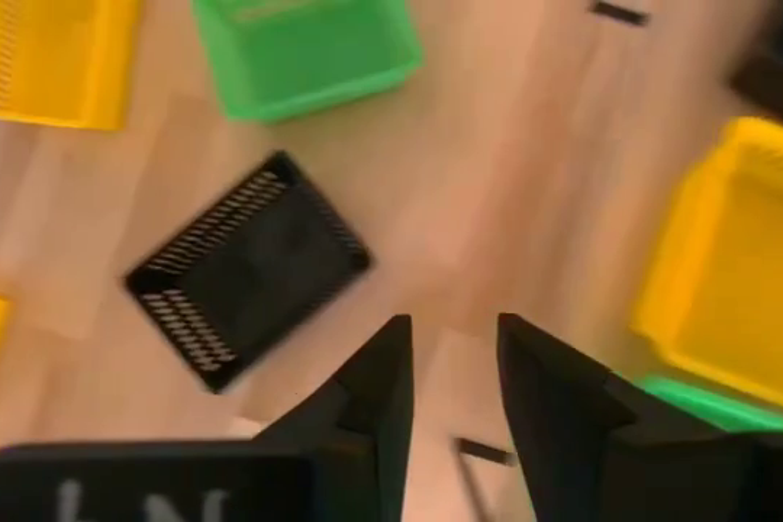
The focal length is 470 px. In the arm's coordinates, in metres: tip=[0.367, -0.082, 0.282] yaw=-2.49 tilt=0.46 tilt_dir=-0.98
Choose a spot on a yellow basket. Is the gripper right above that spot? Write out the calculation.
Yellow basket: at (756, 311)
Where the gripper would land: (416, 312)
Error right in the picture ≈ 0.176 m
Error up in the picture ≈ 0.004 m
Picture right, in the arm's axes = (cos(yaw), sin(yaw)) = (cos(-2.49), sin(-2.49)) = (-0.795, -0.606)
Picture up, in the arm's axes = (-sin(yaw), cos(yaw)) = (0.606, -0.795)
Move = error right * picture right + error up * picture up = 0.176 * (-0.795, -0.606) + 0.004 * (0.606, -0.795) = (-0.137, -0.110) m
Goal = tip + move = (0.367, -0.082) + (-0.137, -0.110) = (0.230, -0.192) m
Length of the move = sqrt((-0.137)^2 + (-0.110)^2) = 0.176 m
Lined up (within 0.02 m)? 0.176 >= 0.02, so no
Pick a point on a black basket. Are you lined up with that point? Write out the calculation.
Black basket: at (257, 263)
Where the gripper would land: (416, 312)
Error right in the picture ≈ -0.136 m
Error up in the picture ≈ 0.041 m
Picture right, in the arm's axes = (cos(yaw), sin(yaw)) = (cos(-2.49), sin(-2.49)) = (-0.795, -0.606)
Picture up, in the arm's axes = (-sin(yaw), cos(yaw)) = (0.606, -0.795)
Move = error right * picture right + error up * picture up = -0.136 * (-0.795, -0.606) + 0.041 * (0.606, -0.795) = (0.133, 0.050) m
Goal = tip + move = (0.367, -0.082) + (0.133, 0.050) = (0.500, -0.032) m
Length of the move = sqrt(0.133^2 + 0.050^2) = 0.142 m
Lined up (within 0.02 m)? 0.142 >= 0.02, so no
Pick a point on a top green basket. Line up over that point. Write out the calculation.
Top green basket: at (305, 55)
Where the gripper would land: (416, 312)
Error right in the picture ≈ -0.100 m
Error up in the picture ≈ 0.223 m
Picture right, in the arm's axes = (cos(yaw), sin(yaw)) = (cos(-2.49), sin(-2.49)) = (-0.795, -0.606)
Picture up, in the arm's axes = (-sin(yaw), cos(yaw)) = (0.606, -0.795)
Move = error right * picture right + error up * picture up = -0.100 * (-0.795, -0.606) + 0.223 * (0.606, -0.795) = (0.215, -0.117) m
Goal = tip + move = (0.367, -0.082) + (0.215, -0.117) = (0.582, -0.199) m
Length of the move = sqrt(0.215^2 + (-0.117)^2) = 0.245 m
Lined up already (within 0.02 m)? 0.245 >= 0.02, so no
